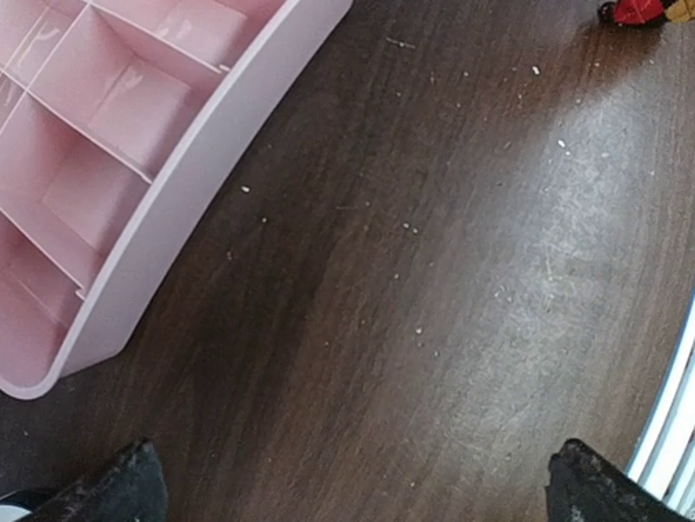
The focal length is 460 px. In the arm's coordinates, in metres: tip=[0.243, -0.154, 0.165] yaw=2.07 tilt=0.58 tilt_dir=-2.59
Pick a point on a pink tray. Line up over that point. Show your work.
Pink tray: pixel (88, 83)
Spot straight below the gripper: (366, 371)
Error right in the picture ≈ -0.169 m
Error up in the picture ≈ 0.165 m
Picture right, in the arm's axes = (cos(yaw), sin(yaw)) = (cos(2.07), sin(2.07)) = (-0.479, 0.878)
Picture up, in the arm's axes = (-sin(yaw), cos(yaw)) = (-0.878, -0.479)
Move = error right * picture right + error up * picture up = -0.169 * (-0.479, 0.878) + 0.165 * (-0.878, -0.479) = (-0.064, -0.227) m
New position = tip + move = (0.243, -0.154) + (-0.064, -0.227) = (0.179, -0.381) m
Length of the move = sqrt((-0.064)^2 + (-0.227)^2) = 0.236 m
Already lined up (within 0.02 m)? 0.236 >= 0.02, so no
